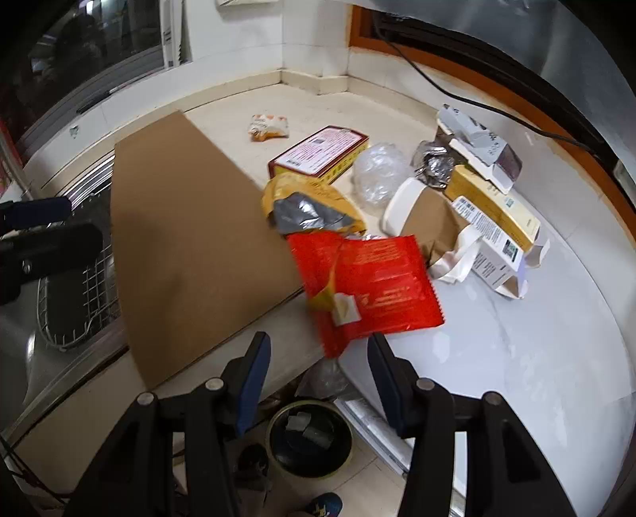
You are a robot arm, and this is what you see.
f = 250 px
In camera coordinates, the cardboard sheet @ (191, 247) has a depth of 18.3 centimetres.
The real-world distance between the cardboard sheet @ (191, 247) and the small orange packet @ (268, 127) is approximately 19.4 centimetres.
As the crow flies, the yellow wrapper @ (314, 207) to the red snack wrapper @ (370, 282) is 6.4 centimetres.
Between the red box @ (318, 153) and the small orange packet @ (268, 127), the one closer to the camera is the red box.
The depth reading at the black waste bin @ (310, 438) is 68.5 centimetres.
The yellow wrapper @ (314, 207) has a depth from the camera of 16.2 centimetres.
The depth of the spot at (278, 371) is 14.5 centimetres.
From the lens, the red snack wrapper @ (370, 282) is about 16.3 centimetres away.
